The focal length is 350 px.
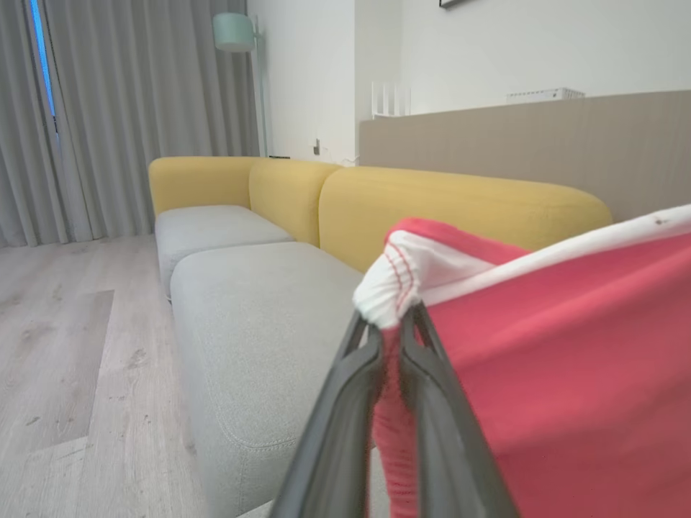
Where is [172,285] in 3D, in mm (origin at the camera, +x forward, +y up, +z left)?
(1287, -96, 593)

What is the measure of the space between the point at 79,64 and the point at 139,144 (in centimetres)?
64.7

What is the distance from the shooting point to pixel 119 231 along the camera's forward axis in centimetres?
312.9

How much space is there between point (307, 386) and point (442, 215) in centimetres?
54.5

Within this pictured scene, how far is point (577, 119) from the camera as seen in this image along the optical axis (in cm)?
84.6

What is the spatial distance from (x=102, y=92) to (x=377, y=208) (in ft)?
9.18

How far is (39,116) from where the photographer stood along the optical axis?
274.2 cm

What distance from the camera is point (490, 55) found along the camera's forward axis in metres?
1.36

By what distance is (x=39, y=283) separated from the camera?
6.893 ft

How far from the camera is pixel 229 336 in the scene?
0.78 m

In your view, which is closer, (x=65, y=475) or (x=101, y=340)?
(x=65, y=475)

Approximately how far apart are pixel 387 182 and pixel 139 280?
1.63m

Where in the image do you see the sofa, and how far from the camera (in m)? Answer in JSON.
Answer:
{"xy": [460, 208], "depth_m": 0.853}

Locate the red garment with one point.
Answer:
[611,360]

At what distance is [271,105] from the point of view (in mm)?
2958

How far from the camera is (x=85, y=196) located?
2.97 m

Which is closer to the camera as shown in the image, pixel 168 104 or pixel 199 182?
pixel 199 182

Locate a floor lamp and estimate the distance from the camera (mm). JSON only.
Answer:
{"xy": [232, 32], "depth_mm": 2664}

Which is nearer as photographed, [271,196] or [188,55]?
[271,196]

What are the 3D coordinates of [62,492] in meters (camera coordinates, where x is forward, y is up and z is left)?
(0.810, -0.527, 0.638)
